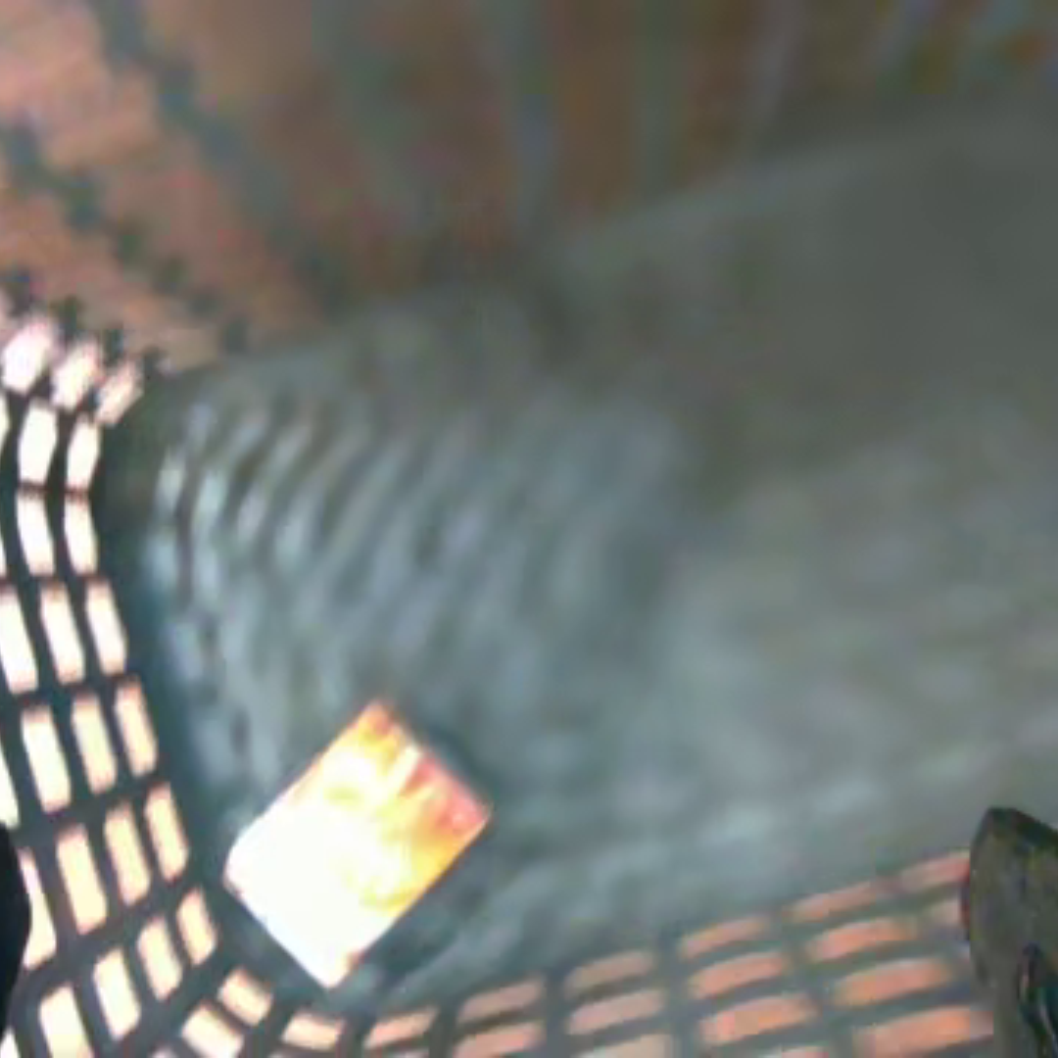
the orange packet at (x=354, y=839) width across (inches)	2
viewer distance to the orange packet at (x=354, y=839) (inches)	12
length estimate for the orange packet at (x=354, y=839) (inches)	3
